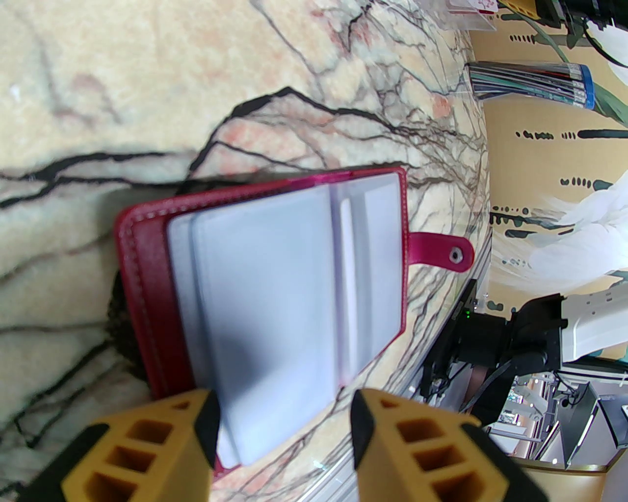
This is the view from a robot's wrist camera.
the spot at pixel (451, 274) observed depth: 302 mm.
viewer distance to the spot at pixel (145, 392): 80 mm.
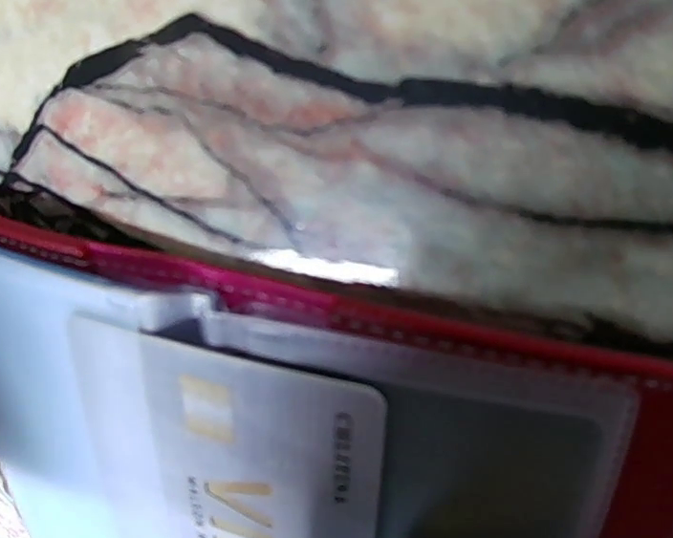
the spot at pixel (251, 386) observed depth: 90 mm.
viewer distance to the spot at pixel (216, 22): 80 mm.
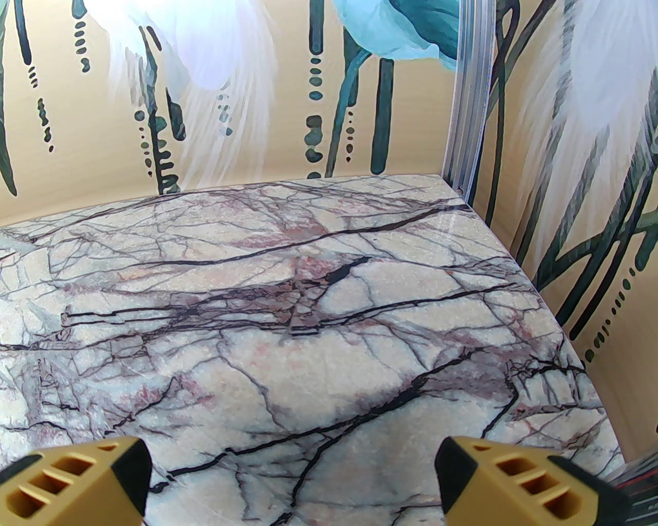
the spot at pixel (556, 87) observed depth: 233 mm.
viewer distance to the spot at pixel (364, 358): 219 mm.
